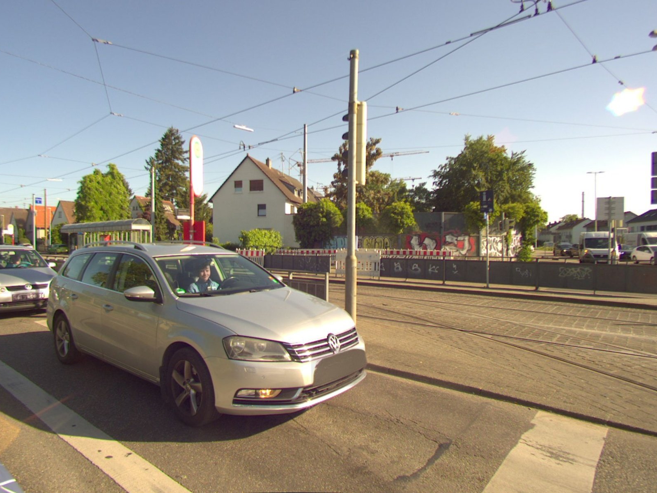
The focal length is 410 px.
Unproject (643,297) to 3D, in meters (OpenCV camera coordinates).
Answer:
(8.18, 1.28, 11.37)

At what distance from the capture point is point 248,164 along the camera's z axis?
47349mm

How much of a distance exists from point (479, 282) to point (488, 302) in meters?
2.50

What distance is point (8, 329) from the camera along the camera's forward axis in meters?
7.22

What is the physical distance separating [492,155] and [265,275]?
2057 inches

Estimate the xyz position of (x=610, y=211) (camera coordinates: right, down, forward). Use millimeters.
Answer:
(12441, -1505, 19160)

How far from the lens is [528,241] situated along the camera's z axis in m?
32.4

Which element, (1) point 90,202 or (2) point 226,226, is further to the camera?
(1) point 90,202

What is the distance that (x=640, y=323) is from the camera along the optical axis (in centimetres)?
864

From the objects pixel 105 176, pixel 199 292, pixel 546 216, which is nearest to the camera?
pixel 199 292

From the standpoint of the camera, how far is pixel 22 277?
315 inches

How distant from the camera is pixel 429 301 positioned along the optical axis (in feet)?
38.2

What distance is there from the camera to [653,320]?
901cm

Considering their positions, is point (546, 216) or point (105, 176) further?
point (105, 176)

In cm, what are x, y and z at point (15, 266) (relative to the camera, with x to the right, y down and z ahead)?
(-739, 46, 915)

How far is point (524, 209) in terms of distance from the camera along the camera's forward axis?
32.4 metres

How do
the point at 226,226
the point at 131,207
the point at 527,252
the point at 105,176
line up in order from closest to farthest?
the point at 527,252 < the point at 226,226 < the point at 105,176 < the point at 131,207

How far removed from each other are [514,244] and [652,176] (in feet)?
31.6

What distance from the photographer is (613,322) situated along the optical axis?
8.75 metres

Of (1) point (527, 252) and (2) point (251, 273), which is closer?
(2) point (251, 273)

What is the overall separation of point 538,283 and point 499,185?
39.7 m

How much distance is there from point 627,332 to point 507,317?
2.03 meters

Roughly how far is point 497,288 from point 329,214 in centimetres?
1736
